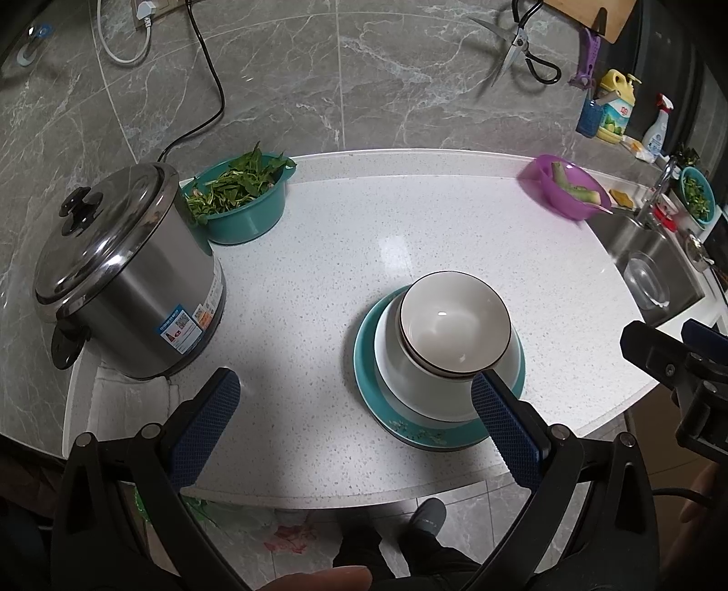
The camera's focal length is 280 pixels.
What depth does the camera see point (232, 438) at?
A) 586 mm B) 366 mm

B

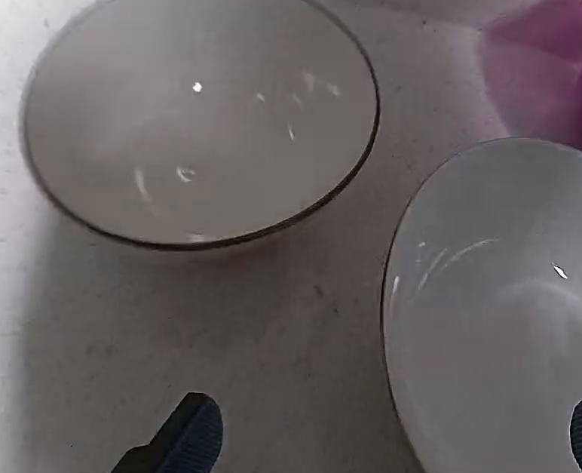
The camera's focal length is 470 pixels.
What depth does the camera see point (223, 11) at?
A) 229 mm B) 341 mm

A

